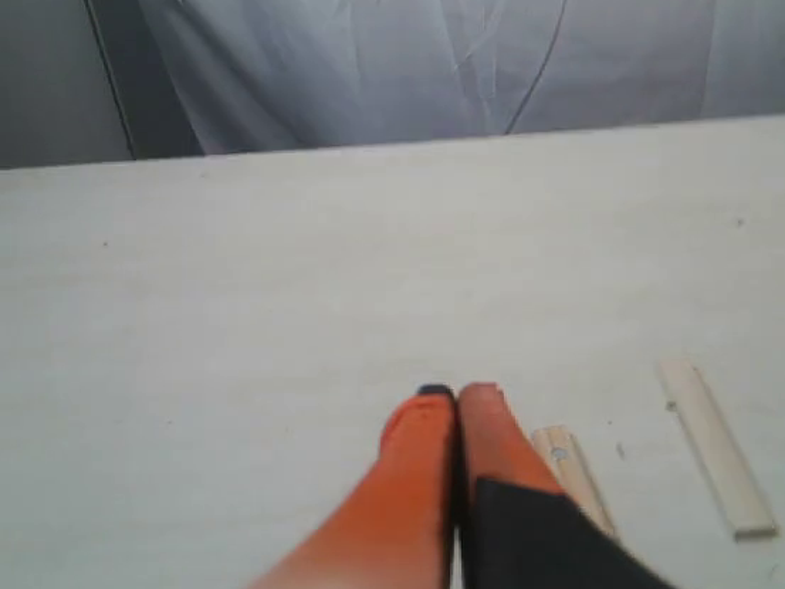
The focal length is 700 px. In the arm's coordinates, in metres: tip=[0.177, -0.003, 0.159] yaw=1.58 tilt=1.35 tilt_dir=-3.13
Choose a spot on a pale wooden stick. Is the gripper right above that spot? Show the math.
Pale wooden stick: pixel (724, 463)
Spot straight below the gripper: below the picture
Gap right in the picture ≈ 0.129 m
Gap up in the picture ≈ 0.146 m
Picture right, in the arm's axes = (cos(yaw), sin(yaw)) = (cos(1.58), sin(1.58)) = (-0.009, 1.000)
Picture up, in the arm's axes = (-sin(yaw), cos(yaw)) = (-1.000, -0.009)
Move = gap right * picture right + gap up * picture up = 0.129 * (-0.009, 1.000) + 0.146 * (-1.000, -0.009) = (-0.147, 0.128) m
Goal = tip + move = (0.177, -0.003) + (-0.147, 0.128) = (0.030, 0.125) m
Distance to move = sqrt((-0.147)^2 + 0.128^2) = 0.195 m
Lined up (within 0.02 m)? 0.195 >= 0.02, so no
